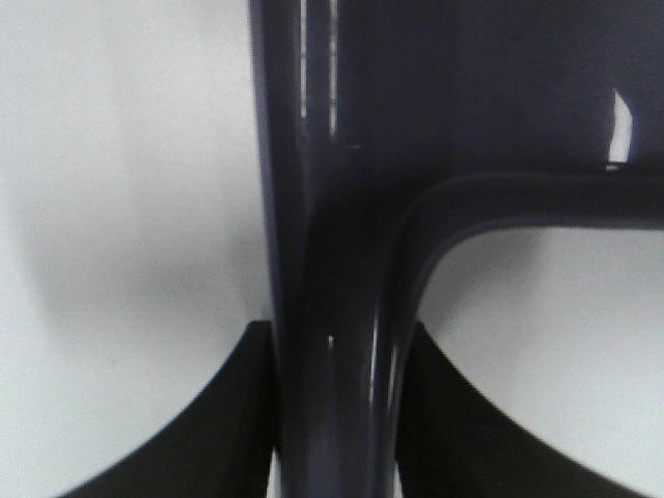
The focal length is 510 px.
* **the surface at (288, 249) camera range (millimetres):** 119
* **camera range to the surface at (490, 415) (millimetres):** 80
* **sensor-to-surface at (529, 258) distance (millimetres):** 123
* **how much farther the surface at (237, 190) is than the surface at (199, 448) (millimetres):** 47
